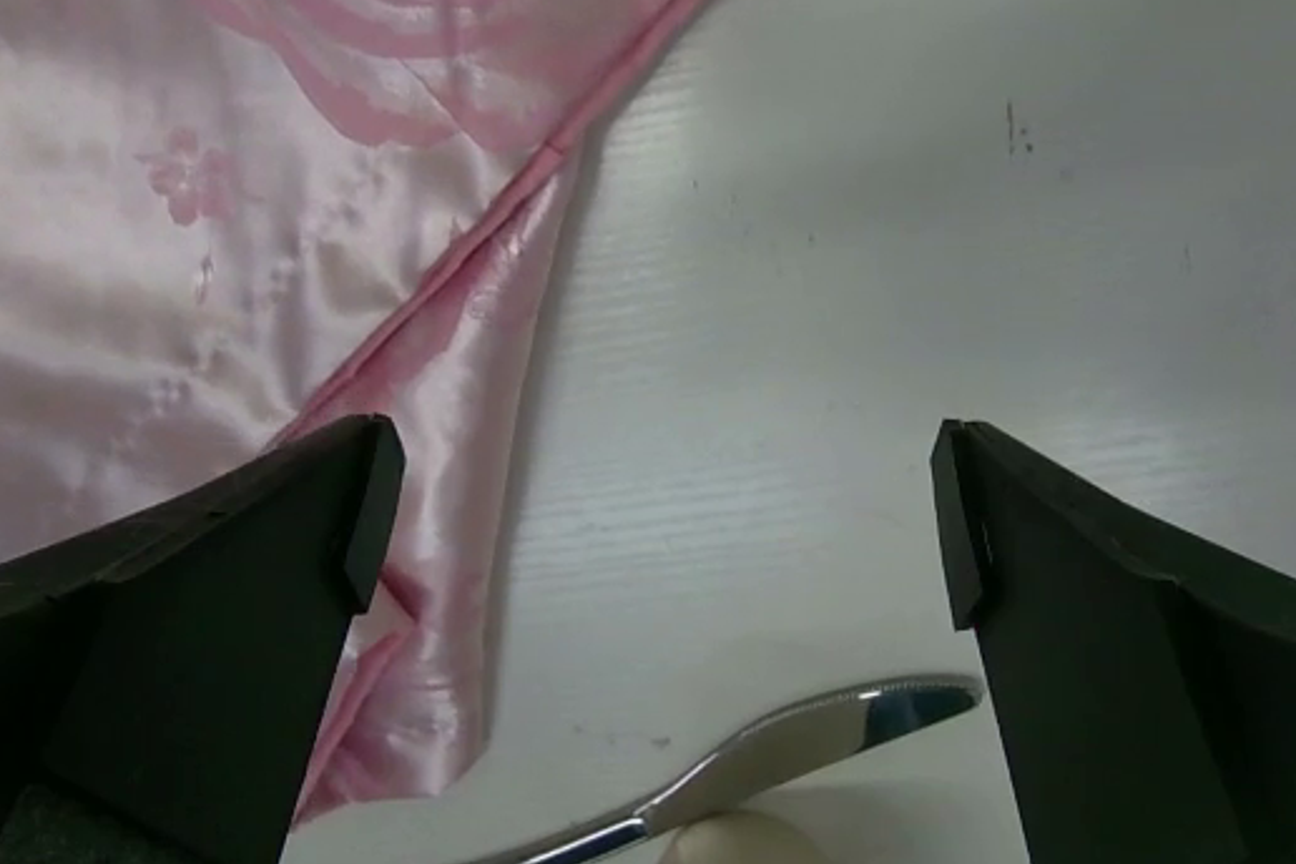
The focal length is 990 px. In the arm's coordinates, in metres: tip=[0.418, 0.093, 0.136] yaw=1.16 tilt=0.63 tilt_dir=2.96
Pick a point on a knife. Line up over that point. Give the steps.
Knife: pixel (704, 799)
Spot straight below the gripper: (754, 276)
Offset right in the picture ≈ -0.014 m
Offset up in the picture ≈ -0.172 m
Picture right, in the arm's axes = (cos(yaw), sin(yaw)) = (cos(1.16), sin(1.16)) = (0.399, 0.917)
Picture up, in the arm's axes = (-sin(yaw), cos(yaw)) = (-0.917, 0.399)
Move = offset right · picture right + offset up · picture up = -0.014 · (0.399, 0.917) + (-0.172) · (-0.917, 0.399) = (0.152, -0.081) m
New position = tip + move = (0.418, 0.093) + (0.152, -0.081) = (0.570, 0.012) m
Length of the move = √(0.152² + (-0.081)²) = 0.172 m
Lined up already (within 0.02 m)? 0.172 ≥ 0.02, so no
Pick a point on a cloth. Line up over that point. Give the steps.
Cloth: pixel (252, 96)
Spot straight below the gripper: (754, 276)
Offset right in the picture ≈ -0.133 m
Offset up in the picture ≈ 0.046 m
Picture right, in the arm's axes = (cos(yaw), sin(yaw)) = (cos(1.16), sin(1.16)) = (0.399, 0.917)
Picture up, in the arm's axes = (-sin(yaw), cos(yaw)) = (-0.917, 0.399)
Move = offset right · picture right + offset up · picture up = -0.133 · (0.399, 0.917) + 0.046 · (-0.917, 0.399) = (-0.095, -0.104) m
New position = tip + move = (0.418, 0.093) + (-0.095, -0.104) = (0.323, -0.011) m
Length of the move = √((-0.095)² + (-0.104)²) = 0.141 m
Lined up already (within 0.02 m)? 0.141 ≥ 0.02, so no
